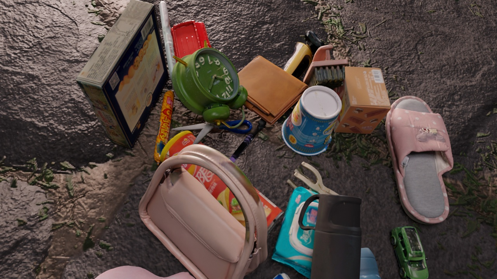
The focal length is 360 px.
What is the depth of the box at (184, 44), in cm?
70.5
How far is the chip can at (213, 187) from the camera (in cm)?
58.5
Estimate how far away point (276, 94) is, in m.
0.673
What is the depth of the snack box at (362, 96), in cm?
68.9
